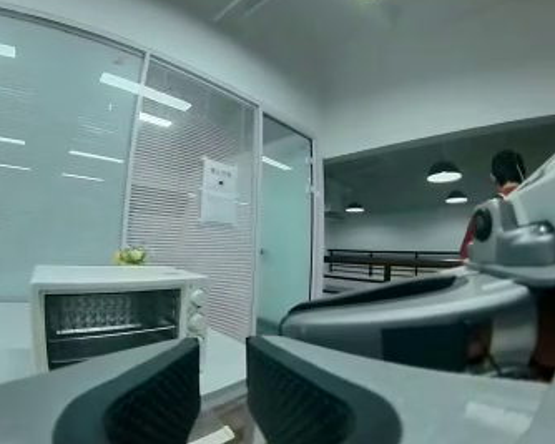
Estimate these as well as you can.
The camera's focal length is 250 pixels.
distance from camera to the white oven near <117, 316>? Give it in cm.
approx. 64.8 cm
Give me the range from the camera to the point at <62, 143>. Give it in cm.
approx. 98.7 cm
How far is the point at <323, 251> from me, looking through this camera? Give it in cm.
approx. 287.8 cm
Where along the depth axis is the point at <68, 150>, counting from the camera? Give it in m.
approx. 1.014 m
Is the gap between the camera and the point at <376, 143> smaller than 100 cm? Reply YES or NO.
NO
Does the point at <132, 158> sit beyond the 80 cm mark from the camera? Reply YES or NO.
YES
